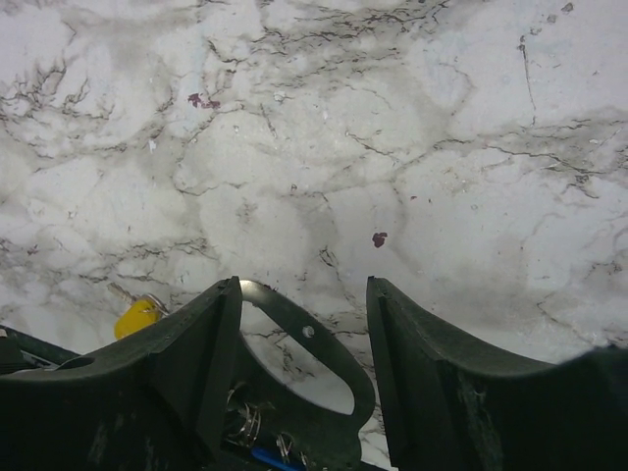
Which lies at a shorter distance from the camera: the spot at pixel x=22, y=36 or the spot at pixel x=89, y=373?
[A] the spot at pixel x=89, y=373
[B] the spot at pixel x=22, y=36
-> A
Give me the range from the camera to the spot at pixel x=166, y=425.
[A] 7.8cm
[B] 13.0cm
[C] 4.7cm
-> A
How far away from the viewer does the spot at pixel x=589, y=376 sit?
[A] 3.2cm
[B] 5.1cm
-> A
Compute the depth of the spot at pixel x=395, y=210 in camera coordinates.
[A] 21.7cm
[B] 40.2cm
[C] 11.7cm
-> A
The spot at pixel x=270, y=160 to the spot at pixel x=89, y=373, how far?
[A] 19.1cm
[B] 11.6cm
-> A
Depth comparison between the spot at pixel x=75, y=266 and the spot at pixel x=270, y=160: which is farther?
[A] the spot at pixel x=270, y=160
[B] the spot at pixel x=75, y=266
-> B
